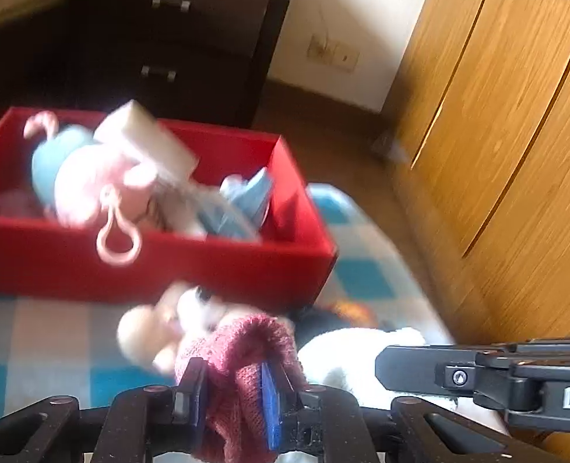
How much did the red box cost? The photo doesn't show what the box cost, so I can't tell.
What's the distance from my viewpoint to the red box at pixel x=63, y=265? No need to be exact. Around 249 millimetres
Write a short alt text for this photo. Black gripper near soft toys and a red box
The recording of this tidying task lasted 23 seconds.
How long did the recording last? 23 seconds
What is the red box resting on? A blue and white checked surface
